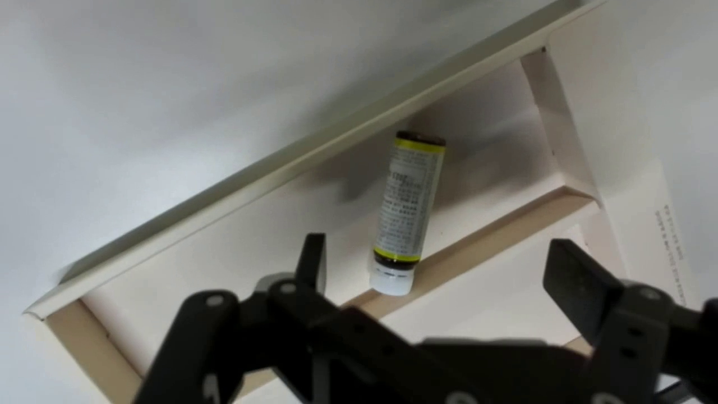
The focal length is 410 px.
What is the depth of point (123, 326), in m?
0.207
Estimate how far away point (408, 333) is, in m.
0.233
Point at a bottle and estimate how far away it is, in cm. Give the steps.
Location: (417, 156)
Opposite edges: (387, 294), (422, 134)
Size in the image = √((422 − 387)² + (294 − 134)²) = 164 px
Actual size ≈ 8.0 cm
Distance from the camera = focal length × actual size / size in the image = 410 × 8.0 / 164 = 20.0 cm
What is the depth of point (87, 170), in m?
0.187
